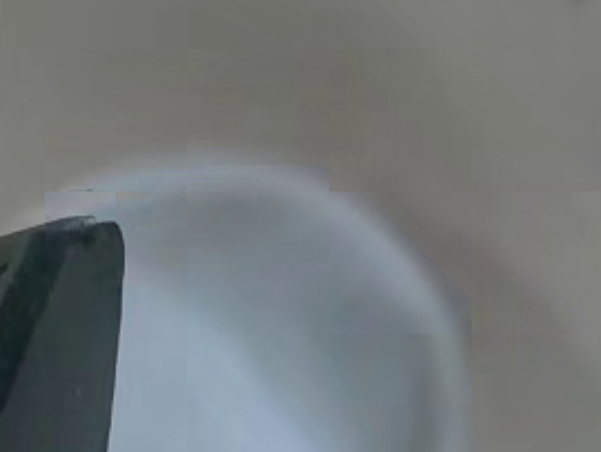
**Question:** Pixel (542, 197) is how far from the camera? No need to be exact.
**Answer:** 0.12 m

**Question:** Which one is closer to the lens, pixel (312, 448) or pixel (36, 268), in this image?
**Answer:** Pixel (36, 268)

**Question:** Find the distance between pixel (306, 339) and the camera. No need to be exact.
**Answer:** 0.12 m

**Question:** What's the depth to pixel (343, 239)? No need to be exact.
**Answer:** 0.12 m

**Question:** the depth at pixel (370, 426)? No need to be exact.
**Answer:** 0.12 m

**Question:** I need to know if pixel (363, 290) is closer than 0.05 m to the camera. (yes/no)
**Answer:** No

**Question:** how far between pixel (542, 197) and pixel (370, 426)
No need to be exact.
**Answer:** 0.04 m

